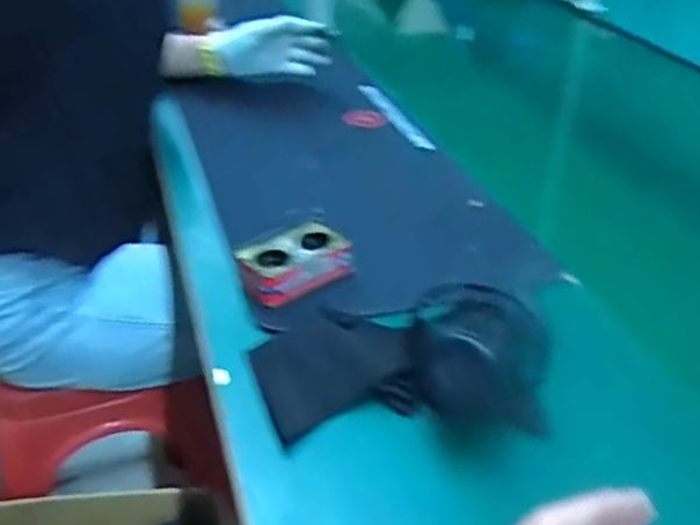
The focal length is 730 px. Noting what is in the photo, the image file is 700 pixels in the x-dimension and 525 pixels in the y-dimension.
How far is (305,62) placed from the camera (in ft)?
3.541

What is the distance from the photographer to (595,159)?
5.294 feet

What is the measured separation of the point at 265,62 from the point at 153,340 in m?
0.452

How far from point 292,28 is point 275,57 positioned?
5.6 cm

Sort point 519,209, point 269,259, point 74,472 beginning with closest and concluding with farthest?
point 269,259
point 74,472
point 519,209

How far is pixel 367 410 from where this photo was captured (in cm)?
54.1

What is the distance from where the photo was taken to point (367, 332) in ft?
1.961

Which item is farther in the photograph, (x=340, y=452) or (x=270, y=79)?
(x=270, y=79)

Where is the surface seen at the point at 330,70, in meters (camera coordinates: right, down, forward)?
(-0.029, -0.288, 1.098)

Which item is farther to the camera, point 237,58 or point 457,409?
point 237,58

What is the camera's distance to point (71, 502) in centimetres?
88.1

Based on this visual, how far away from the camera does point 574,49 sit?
1.505 metres

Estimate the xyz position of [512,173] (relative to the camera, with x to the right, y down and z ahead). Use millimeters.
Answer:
(373, -205, 1707)

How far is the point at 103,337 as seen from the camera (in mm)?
853

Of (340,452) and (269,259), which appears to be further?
(269,259)

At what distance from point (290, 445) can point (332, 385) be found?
2.31 inches

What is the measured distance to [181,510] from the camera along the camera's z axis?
89.3 cm

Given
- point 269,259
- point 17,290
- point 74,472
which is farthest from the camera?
point 74,472

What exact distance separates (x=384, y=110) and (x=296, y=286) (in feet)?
1.244

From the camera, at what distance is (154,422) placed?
1010mm

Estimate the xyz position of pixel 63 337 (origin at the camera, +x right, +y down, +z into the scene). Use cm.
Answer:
(-33.8, 8.9, 84.6)

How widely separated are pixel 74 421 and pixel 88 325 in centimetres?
18.2

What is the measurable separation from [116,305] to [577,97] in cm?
111.3
